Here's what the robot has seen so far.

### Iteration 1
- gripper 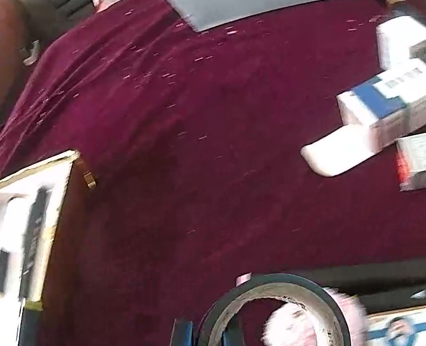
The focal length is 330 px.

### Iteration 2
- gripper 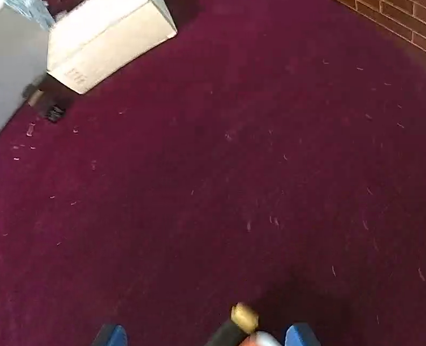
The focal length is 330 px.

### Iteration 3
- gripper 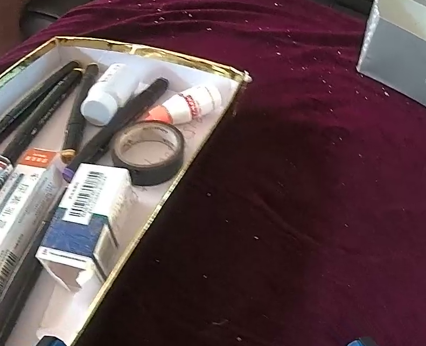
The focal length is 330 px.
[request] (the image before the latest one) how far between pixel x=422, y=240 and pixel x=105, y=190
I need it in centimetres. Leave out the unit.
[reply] 19.6
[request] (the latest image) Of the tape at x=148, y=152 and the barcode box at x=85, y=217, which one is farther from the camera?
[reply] tape
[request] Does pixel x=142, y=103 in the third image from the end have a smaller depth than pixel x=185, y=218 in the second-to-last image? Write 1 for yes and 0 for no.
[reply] 0
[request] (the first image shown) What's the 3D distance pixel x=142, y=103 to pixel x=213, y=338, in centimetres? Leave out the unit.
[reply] 32.7
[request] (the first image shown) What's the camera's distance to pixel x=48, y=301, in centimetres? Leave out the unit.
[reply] 25.6
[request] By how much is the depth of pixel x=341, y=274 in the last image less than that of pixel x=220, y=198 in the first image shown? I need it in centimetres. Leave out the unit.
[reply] 5.8
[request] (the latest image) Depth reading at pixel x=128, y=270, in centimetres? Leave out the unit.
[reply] 19.3
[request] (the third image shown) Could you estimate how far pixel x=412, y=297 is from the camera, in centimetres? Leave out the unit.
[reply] 20.6
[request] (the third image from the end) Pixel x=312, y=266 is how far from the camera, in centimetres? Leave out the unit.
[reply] 21.1
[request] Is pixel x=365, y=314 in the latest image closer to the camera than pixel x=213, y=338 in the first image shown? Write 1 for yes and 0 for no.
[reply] 0
